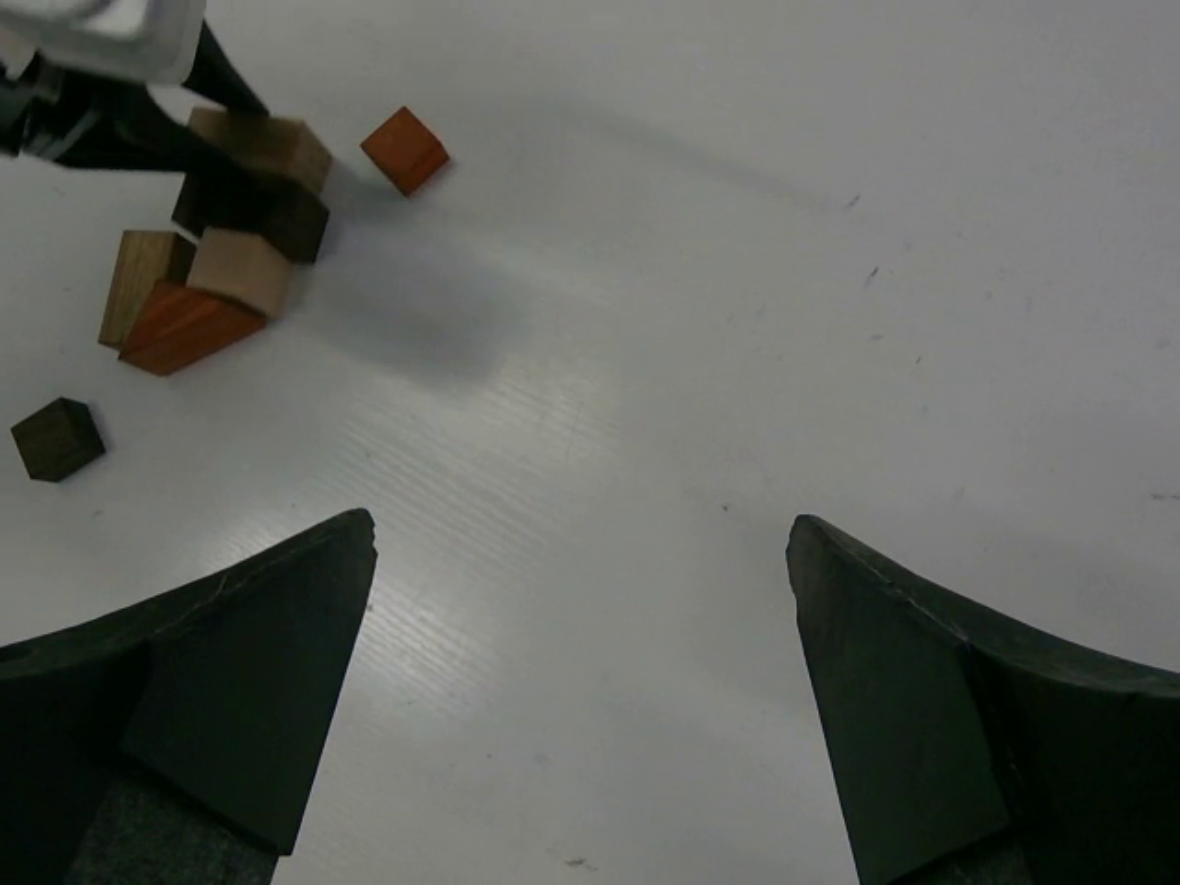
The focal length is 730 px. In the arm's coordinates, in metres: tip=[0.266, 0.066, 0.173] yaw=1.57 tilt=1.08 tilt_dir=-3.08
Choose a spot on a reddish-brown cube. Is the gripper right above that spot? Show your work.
Reddish-brown cube: at (402, 148)
Spot straight below the gripper: (645, 559)
Error right in the image ≈ -0.112 m
Error up in the image ≈ 0.194 m
Image right, in the arm's axes = (cos(yaw), sin(yaw)) = (cos(1.57), sin(1.57)) = (0.001, 1.000)
Image up, in the arm's axes = (-sin(yaw), cos(yaw)) = (-1.000, 0.001)
Move = error right * image right + error up * image up = -0.112 * (0.001, 1.000) + 0.194 * (-1.000, 0.001) = (-0.194, -0.112) m
Target = tip + move = (0.266, 0.066) + (-0.194, -0.112) = (0.072, -0.046) m
Distance to move = sqrt((-0.194)^2 + (-0.112)^2) = 0.224 m
Lined up (within 0.02 m)? 0.224 >= 0.02, so no
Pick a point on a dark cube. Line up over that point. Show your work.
Dark cube: at (59, 441)
Spot straight below the gripper: (645, 559)
Error right in the image ≈ -0.274 m
Error up in the image ≈ 0.055 m
Image right, in the arm's axes = (cos(yaw), sin(yaw)) = (cos(1.57), sin(1.57)) = (0.001, 1.000)
Image up, in the arm's axes = (-sin(yaw), cos(yaw)) = (-1.000, 0.001)
Move = error right * image right + error up * image up = -0.274 * (0.001, 1.000) + 0.055 * (-1.000, 0.001) = (-0.055, -0.274) m
Target = tip + move = (0.266, 0.066) + (-0.055, -0.274) = (0.211, -0.208) m
Distance to move = sqrt((-0.055)^2 + (-0.274)^2) = 0.279 m
Lined up already (within 0.02 m)? 0.279 >= 0.02, so no
